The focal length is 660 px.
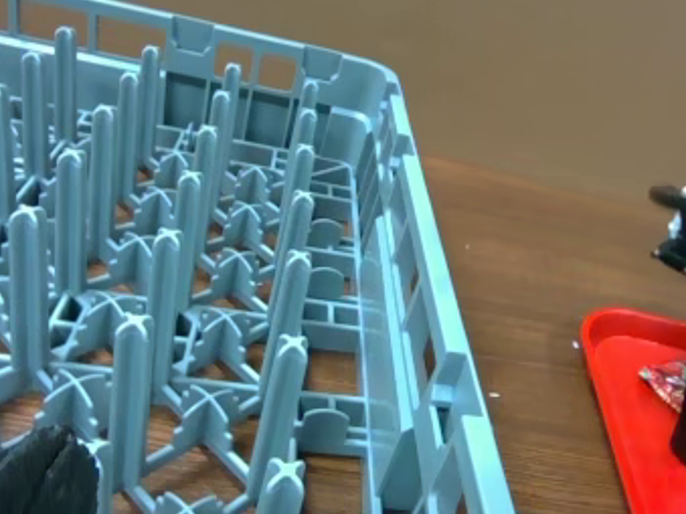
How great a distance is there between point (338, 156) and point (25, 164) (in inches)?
8.48

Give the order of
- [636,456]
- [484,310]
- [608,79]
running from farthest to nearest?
[608,79]
[484,310]
[636,456]

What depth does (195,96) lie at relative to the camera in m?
0.488

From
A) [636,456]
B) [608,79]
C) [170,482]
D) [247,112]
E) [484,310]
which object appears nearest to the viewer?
[170,482]

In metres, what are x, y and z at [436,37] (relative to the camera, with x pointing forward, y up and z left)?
(0.562, 0.192, -0.082)

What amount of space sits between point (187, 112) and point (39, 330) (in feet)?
0.819

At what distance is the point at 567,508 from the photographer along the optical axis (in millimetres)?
308

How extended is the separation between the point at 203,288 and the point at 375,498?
0.160 meters

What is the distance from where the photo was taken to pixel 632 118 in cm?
58.7

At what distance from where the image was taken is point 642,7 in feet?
1.744

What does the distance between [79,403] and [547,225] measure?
0.402 m

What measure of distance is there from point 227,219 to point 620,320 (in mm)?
266

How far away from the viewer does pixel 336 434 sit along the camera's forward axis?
11.82 inches

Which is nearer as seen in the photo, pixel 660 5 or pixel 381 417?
pixel 381 417

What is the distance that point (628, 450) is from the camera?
0.337m

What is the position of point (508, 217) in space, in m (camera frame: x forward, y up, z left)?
(0.546, 0.034, -0.141)

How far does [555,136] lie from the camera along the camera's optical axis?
603 mm

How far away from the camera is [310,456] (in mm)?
303

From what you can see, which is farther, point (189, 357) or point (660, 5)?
point (660, 5)

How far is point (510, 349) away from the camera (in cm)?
39.9

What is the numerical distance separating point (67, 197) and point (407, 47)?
353mm

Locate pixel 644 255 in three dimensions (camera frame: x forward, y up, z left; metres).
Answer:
(0.542, 0.001, -0.260)

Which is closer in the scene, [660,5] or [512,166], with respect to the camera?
[660,5]
